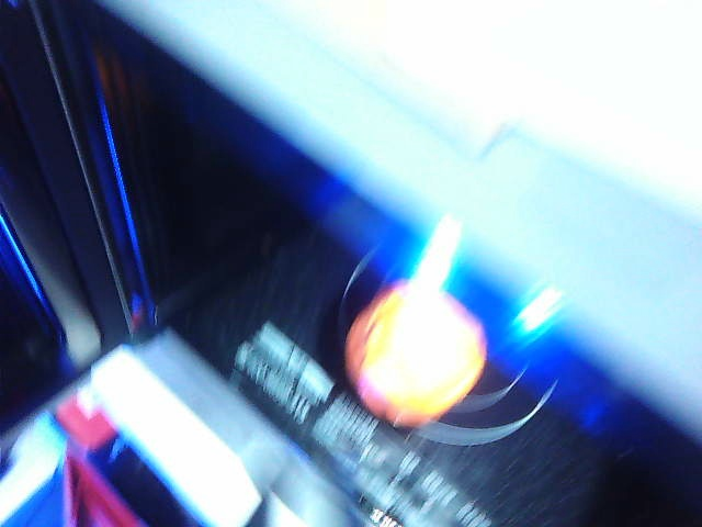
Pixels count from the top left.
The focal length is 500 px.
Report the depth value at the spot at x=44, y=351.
28.9 centimeters.
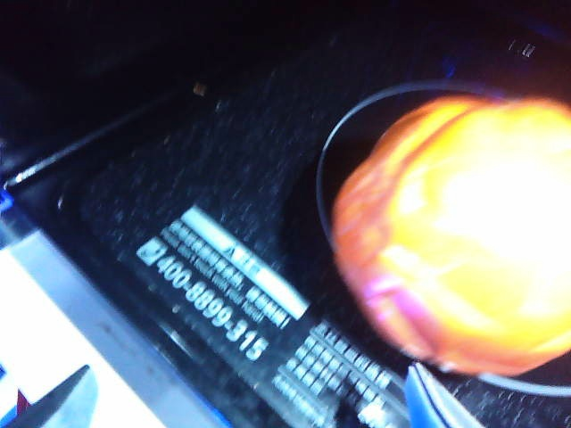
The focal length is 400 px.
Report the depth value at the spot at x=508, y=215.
9.2 centimeters.
